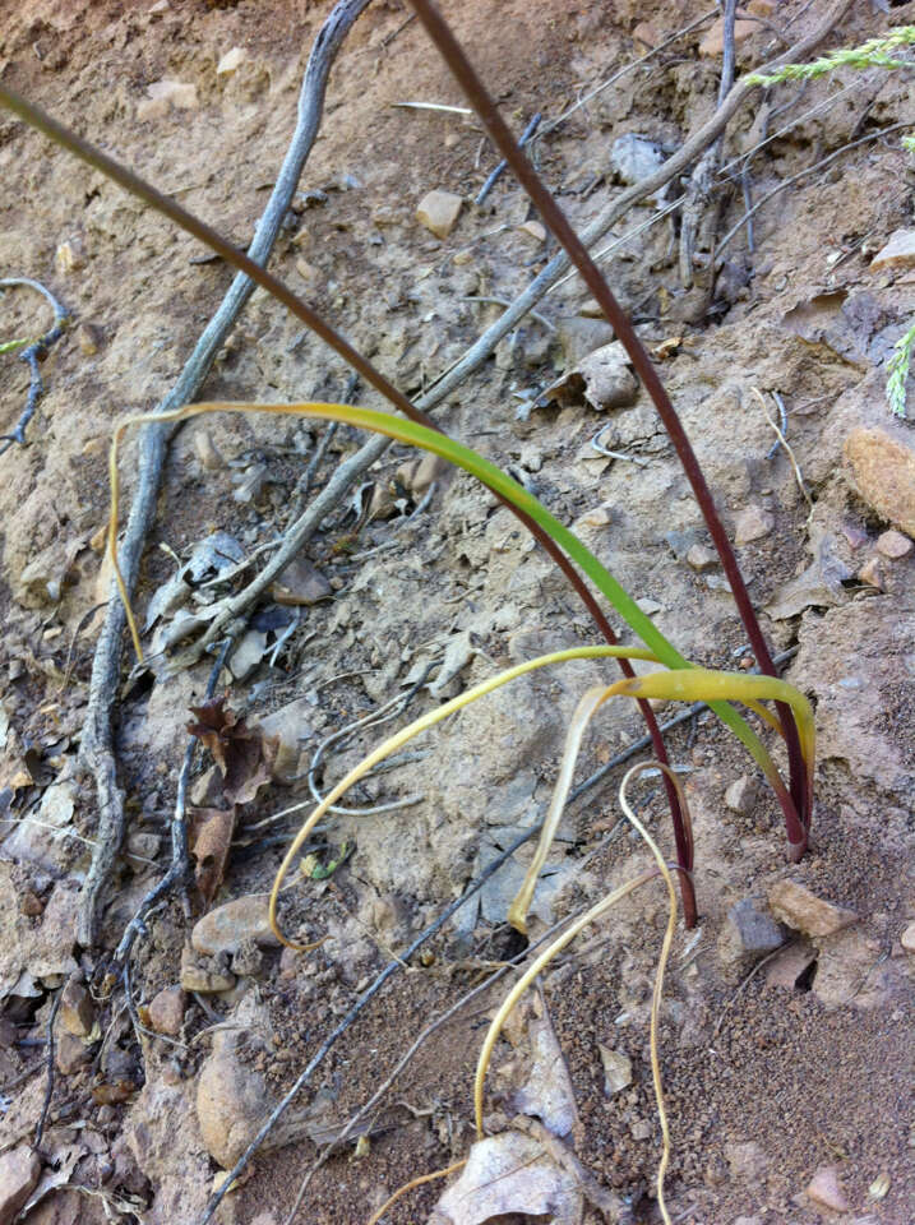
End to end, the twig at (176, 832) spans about 92mm.
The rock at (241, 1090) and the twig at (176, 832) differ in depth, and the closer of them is the rock.
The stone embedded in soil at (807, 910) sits 279mm from the camera.
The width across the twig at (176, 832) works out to 4mm.
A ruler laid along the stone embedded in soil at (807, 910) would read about 18mm.
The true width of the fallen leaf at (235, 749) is 15mm.
